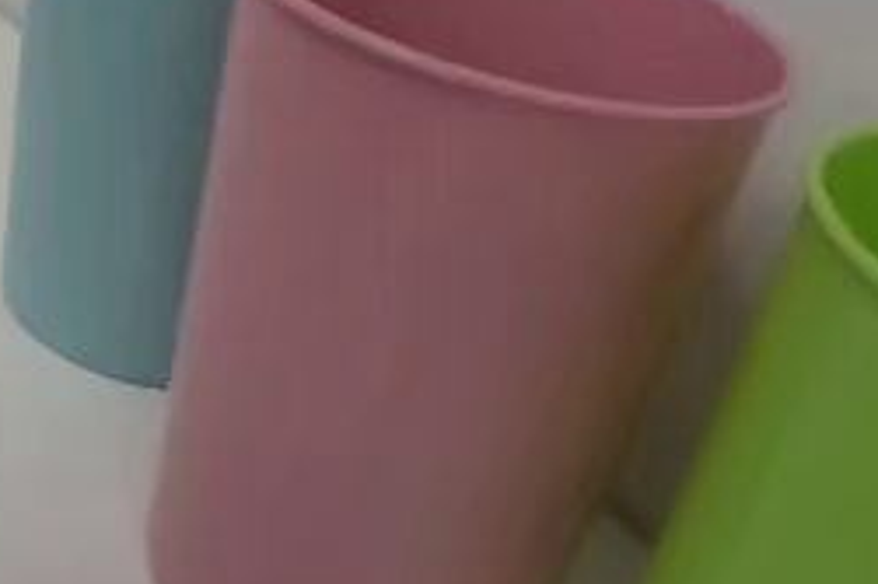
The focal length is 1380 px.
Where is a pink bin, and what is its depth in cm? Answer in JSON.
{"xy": [442, 239], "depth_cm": 35.7}
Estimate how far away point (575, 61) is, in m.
0.47
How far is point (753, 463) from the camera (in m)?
0.32
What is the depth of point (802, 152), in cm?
47.3
